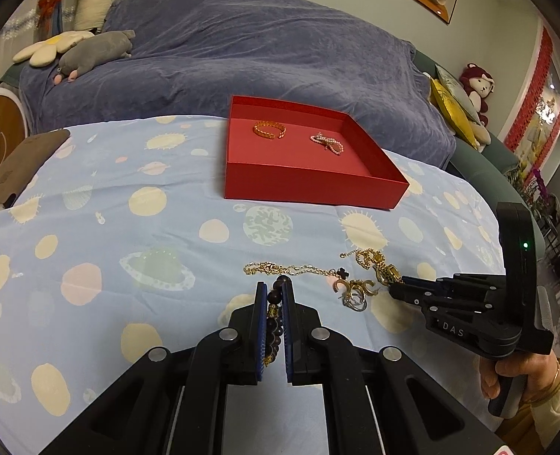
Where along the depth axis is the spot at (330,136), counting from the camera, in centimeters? Close to 43.6 centimeters.
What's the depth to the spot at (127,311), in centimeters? Roughly 14.5 centimeters from the viewpoint.
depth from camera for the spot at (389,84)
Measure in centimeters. Looks like 103.6 centimeters.
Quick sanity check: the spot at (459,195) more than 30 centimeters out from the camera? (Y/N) Y.
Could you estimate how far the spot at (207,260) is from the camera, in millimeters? 197 millimeters.
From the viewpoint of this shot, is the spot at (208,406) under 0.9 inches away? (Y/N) N.
